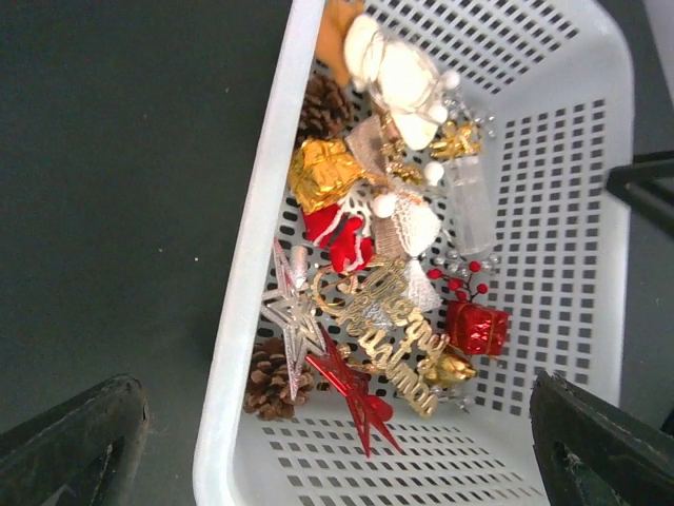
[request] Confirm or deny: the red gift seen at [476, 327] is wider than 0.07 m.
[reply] No.
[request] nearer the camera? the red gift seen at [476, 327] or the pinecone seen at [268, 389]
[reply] pinecone
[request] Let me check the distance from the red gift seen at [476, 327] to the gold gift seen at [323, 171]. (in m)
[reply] 0.158
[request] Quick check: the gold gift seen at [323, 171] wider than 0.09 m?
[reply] No.
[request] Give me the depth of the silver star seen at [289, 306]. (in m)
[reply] 0.246
